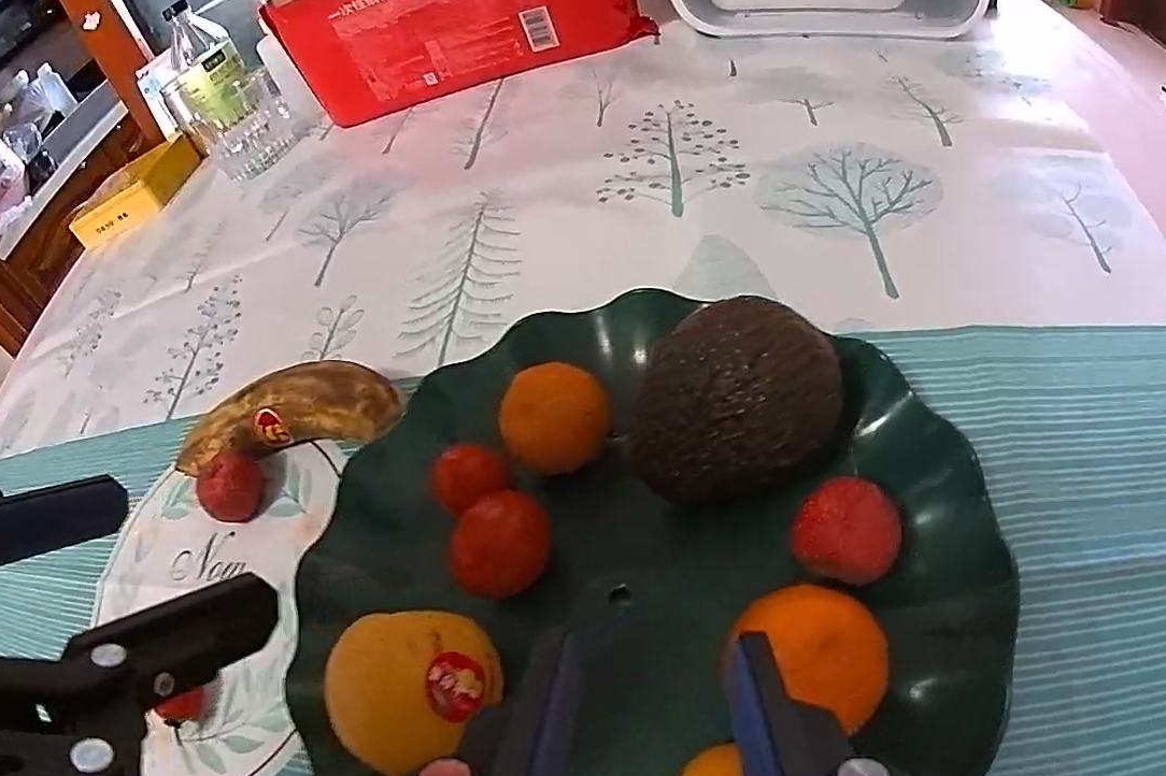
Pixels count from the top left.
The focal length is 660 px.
Input: How about the avocado near (740, 402), does it exceed 0.13 m across?
Output: no
Input: How far does the camera sit from the orange near (829, 644)? No need to be exact.
Output: 0.16 m
Input: Estimate the true distance between the orange near (829, 644) and the avocado near (740, 402). No need to be exact.
Output: 0.07 m
